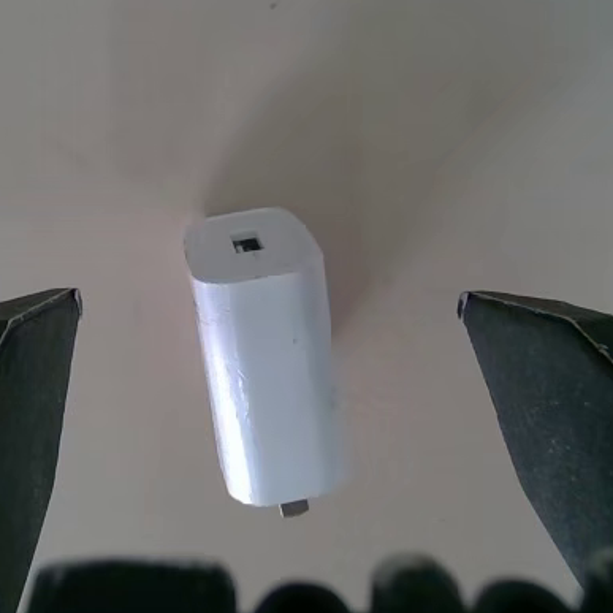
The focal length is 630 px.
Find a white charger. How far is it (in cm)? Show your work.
Position in the image: (265, 354)
Opposite edges: (205, 369), (330, 349)
Apparent size = √((330 − 205)² + (369 − 349)²) = 127 px
Real size ≈ 2.2 cm
Distance = focal length × real size / apparent size = 630 × 2.2 / 127 = 10.9 cm
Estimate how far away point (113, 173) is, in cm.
12.6
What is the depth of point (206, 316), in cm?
10.6
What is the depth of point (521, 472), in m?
0.09
